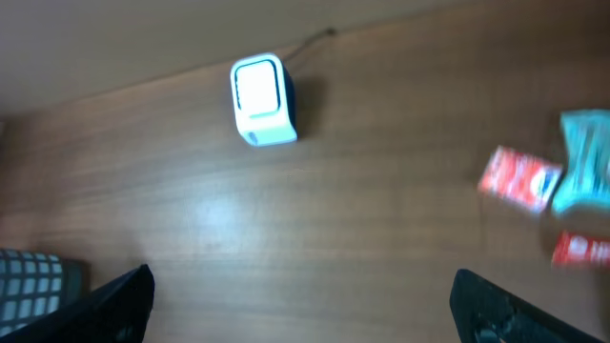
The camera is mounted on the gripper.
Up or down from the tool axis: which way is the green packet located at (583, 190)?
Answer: It's down.
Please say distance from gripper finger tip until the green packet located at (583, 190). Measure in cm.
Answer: 39.4 cm in a straight line.
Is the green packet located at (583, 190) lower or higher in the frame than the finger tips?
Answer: The green packet located at (583, 190) is higher in the frame.
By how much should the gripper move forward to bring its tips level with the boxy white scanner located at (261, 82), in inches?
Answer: Roughly 16.5 in ahead of the tips.
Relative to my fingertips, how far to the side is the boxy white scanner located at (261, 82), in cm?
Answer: About 6.6 cm to the left, I think.
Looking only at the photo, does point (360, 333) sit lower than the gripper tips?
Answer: Yes.
